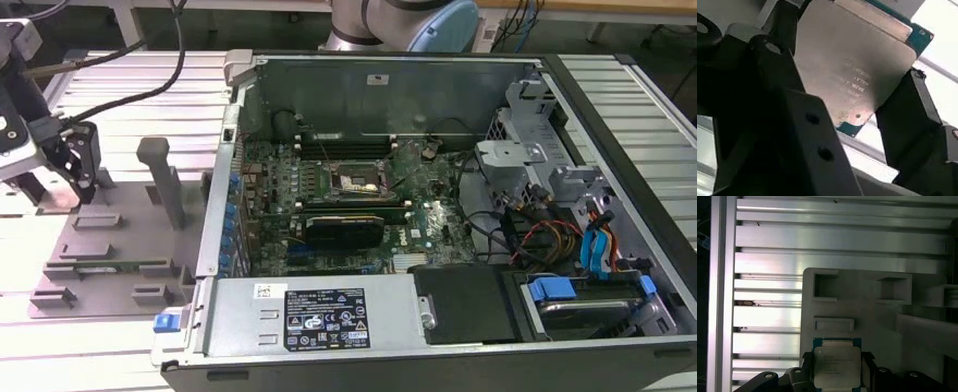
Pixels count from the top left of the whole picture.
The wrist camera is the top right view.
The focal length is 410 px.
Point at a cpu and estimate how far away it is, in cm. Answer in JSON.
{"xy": [856, 65], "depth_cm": 14.2}
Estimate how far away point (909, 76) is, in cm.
14.4
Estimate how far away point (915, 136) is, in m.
0.128
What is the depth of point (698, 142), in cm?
28.8
